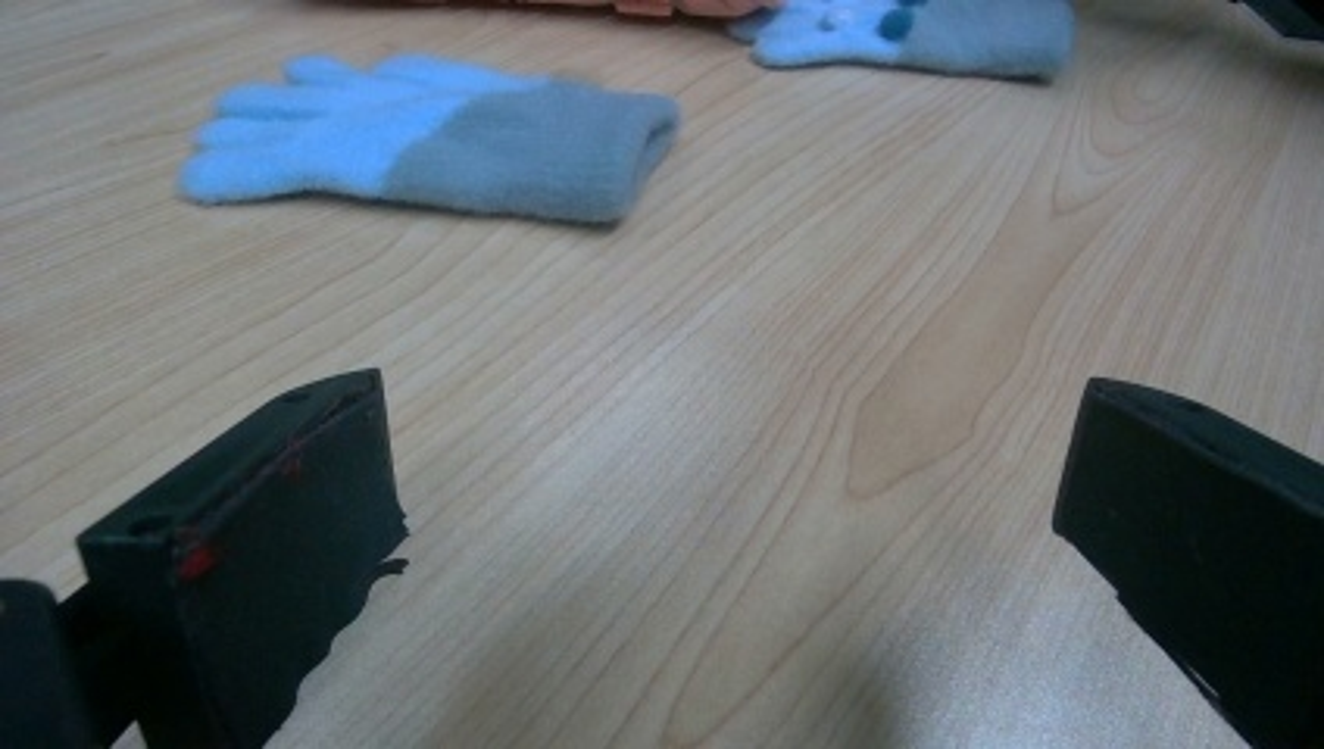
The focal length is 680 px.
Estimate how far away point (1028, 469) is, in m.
0.14
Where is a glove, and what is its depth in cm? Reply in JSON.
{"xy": [429, 132], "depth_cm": 18.5}
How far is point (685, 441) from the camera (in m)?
0.14
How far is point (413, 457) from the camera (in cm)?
13.2
